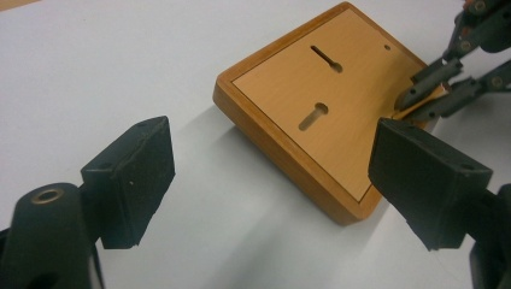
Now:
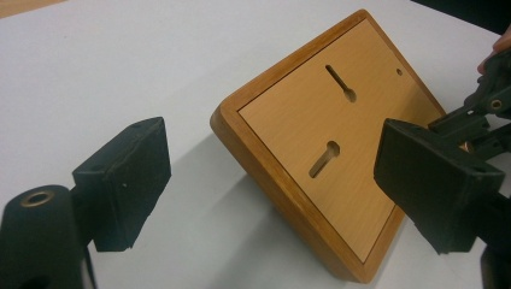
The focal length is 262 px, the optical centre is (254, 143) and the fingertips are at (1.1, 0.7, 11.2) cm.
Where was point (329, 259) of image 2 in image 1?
[326, 202]
